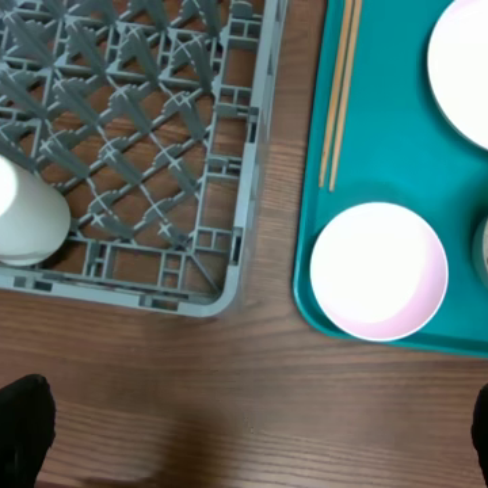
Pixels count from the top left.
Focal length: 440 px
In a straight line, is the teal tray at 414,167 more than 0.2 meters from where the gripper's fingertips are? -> Yes
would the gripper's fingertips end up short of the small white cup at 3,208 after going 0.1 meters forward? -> Yes
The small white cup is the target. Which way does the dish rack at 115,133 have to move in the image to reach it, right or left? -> Left
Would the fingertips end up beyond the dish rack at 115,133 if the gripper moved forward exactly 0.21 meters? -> No
